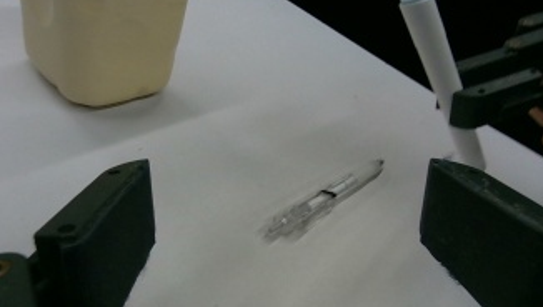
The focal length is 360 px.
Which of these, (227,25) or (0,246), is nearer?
(0,246)

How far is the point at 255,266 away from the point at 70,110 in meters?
0.161

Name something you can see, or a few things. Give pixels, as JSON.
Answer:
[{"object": "clear pen", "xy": [323, 202]}]

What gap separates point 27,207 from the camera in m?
0.178

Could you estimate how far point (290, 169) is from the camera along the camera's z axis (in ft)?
0.904

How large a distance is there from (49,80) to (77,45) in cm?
6.6

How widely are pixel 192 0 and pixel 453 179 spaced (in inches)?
17.69

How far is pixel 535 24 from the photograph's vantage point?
210 mm

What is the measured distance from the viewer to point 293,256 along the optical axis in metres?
0.216

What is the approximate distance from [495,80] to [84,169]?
0.227m

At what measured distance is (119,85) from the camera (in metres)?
0.239

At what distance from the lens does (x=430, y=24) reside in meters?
0.161

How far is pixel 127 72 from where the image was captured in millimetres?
237

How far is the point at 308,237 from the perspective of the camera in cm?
23.0

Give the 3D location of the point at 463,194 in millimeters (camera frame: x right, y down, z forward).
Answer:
(44, 9, 84)

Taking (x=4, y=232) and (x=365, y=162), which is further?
(x=365, y=162)

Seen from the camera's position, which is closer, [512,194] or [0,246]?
[512,194]

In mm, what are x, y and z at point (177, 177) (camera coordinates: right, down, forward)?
(-60, 15, 229)
